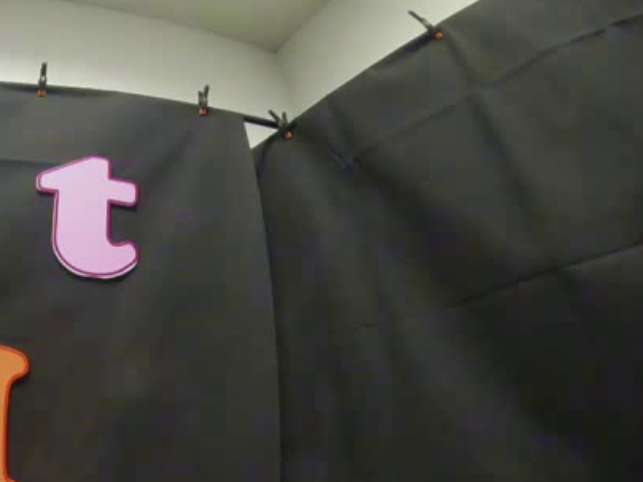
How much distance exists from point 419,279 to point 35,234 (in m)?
0.64

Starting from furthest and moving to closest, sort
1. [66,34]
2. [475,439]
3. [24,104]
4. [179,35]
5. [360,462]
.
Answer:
1. [179,35]
2. [66,34]
3. [24,104]
4. [360,462]
5. [475,439]

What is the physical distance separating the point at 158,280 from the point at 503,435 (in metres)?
0.62

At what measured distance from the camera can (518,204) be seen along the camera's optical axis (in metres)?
0.77

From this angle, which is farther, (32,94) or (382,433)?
(32,94)

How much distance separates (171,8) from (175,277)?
1.85 metres

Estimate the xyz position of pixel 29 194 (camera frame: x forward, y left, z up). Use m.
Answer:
(0.774, 0.483, 0.113)

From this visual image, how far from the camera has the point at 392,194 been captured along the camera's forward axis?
94.4 cm

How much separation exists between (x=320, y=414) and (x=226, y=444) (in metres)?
0.18

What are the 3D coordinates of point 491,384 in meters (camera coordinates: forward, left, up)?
(0.688, -0.257, -0.203)

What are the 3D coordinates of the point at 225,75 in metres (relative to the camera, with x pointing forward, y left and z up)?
(2.144, 0.341, 0.837)

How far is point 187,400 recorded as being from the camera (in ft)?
2.49

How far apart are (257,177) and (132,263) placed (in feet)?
1.49

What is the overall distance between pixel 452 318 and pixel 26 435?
0.68 m

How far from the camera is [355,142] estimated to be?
1.06 m

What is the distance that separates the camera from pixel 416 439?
713 millimetres

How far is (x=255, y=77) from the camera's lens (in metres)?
2.25

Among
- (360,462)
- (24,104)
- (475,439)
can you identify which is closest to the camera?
(475,439)

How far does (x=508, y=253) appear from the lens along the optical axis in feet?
2.47

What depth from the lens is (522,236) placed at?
0.75 meters

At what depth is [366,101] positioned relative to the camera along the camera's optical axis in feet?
3.54

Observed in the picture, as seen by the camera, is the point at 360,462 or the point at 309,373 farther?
the point at 309,373

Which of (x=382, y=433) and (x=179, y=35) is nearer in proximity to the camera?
(x=382, y=433)
